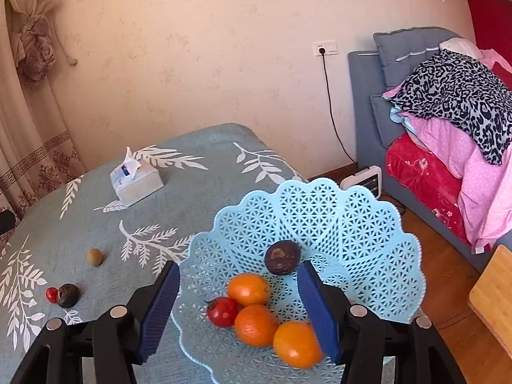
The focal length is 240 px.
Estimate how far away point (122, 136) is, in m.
1.116
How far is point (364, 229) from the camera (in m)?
0.206
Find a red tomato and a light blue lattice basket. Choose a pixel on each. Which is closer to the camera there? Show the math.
Red tomato: pixel (223, 310), depth: about 18.4 cm
Light blue lattice basket: pixel (352, 237), depth: about 21.7 cm
Depths: 18.4 < 21.7
Closer: red tomato
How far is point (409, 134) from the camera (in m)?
1.005
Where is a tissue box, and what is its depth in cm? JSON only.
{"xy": [146, 180], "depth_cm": 43.4}
